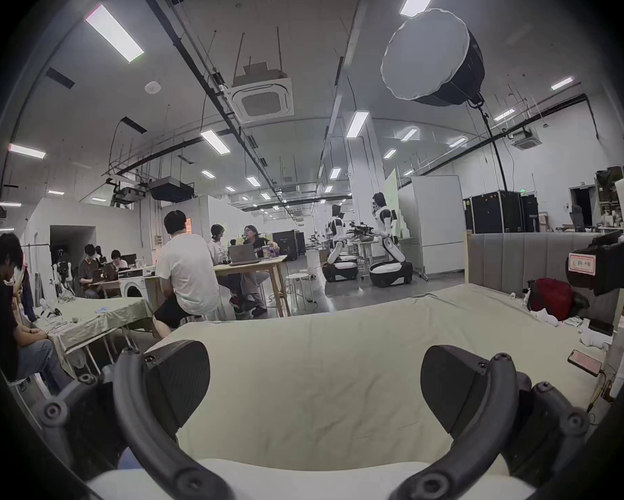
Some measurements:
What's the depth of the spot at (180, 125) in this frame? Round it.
428 centimeters
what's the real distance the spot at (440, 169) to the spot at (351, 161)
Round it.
509 centimeters
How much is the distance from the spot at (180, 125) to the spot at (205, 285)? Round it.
593 centimeters
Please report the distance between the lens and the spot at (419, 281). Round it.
294 centimeters
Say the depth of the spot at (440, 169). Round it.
740 centimeters
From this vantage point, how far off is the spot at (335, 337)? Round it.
79 centimeters
